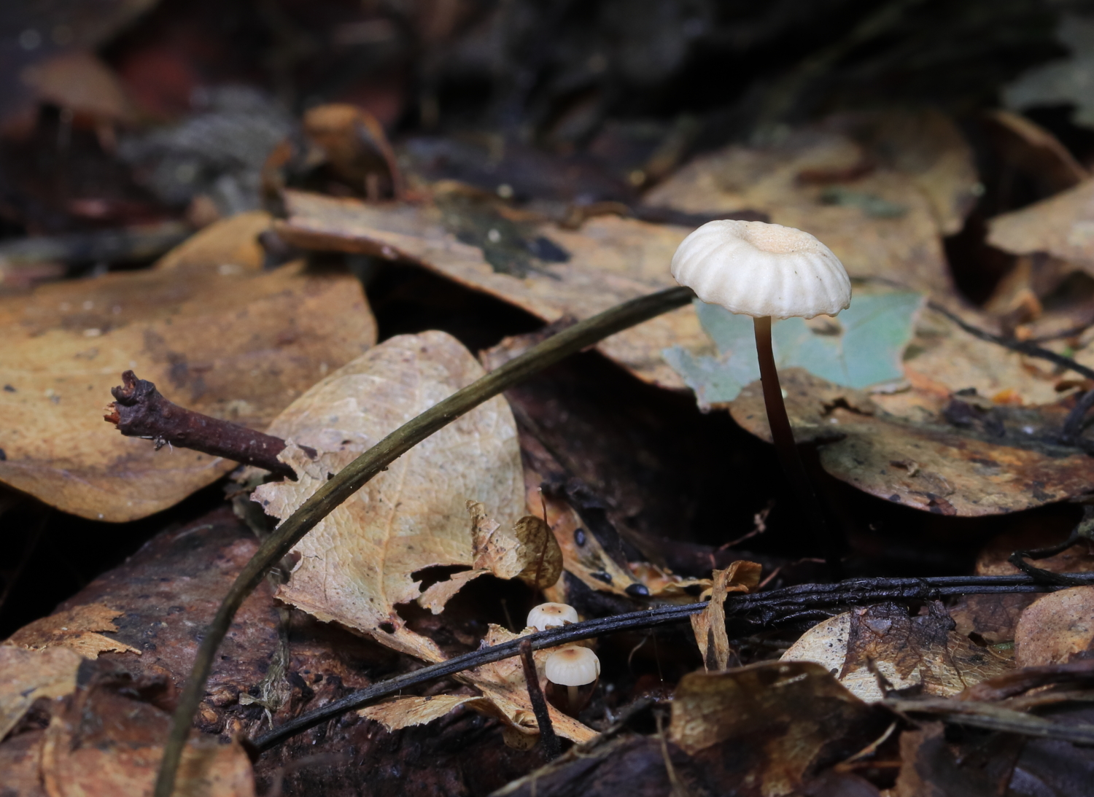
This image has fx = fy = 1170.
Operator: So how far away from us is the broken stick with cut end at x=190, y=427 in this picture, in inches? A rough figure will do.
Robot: 4 inches
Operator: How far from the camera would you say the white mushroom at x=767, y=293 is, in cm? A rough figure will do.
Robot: 9 centimeters
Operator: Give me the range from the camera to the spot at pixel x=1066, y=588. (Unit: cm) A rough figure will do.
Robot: 9 centimeters
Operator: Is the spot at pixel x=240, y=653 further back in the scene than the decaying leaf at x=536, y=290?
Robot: no
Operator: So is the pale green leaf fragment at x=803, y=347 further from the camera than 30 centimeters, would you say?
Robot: no
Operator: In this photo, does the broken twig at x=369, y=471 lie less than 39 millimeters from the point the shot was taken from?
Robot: no
